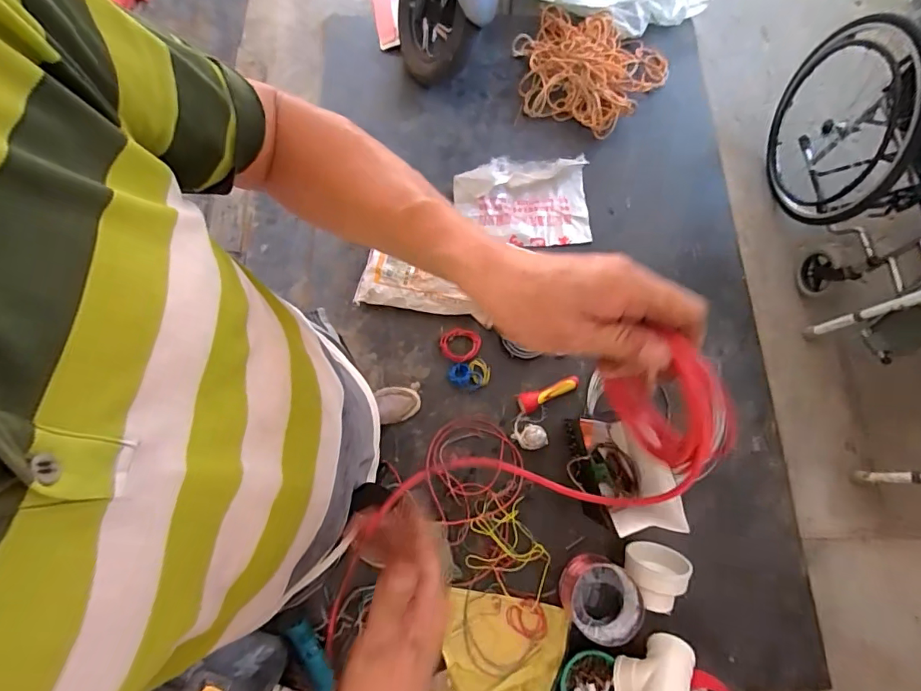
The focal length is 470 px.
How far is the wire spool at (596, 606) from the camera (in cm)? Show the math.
Edge pixels: (600, 557), (600, 646)
True size ≈ 23.5 cm
Size in pixels = 646 − 557 = 89 px
Depth = focal length × true size ÷ size in pixels = 470 × 23.5 ÷ 89 = 124.1 cm
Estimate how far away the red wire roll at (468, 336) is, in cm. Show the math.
Edge pixels: (439, 344), (481, 344)
True size ≈ 13.3 cm
Size in pixels = 481 − 439 = 42 px
Depth = focal length × true size ÷ size in pixels = 470 × 13.3 ÷ 42 = 148.8 cm
